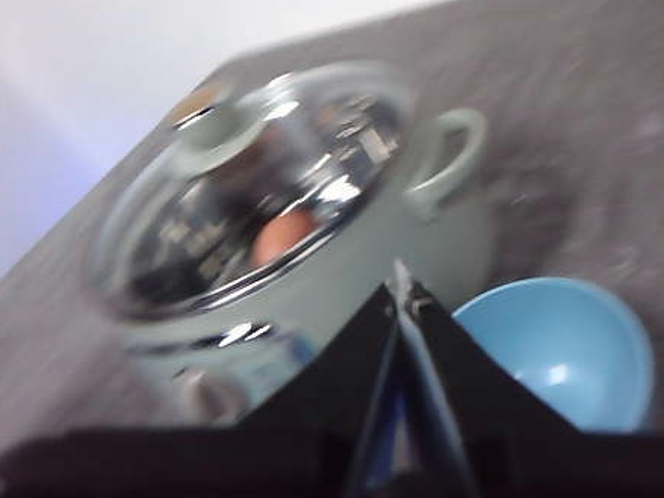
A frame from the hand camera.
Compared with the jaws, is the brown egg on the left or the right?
Left, that's it.
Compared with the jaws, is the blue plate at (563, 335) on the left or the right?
Right, that's it.
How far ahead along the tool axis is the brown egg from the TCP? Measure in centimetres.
It's 30.1 cm.
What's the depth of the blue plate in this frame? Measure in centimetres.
About 36.4 cm from the camera.
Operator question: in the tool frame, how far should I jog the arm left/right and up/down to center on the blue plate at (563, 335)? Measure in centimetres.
Go 8.6 cm right and 14.3 cm down.
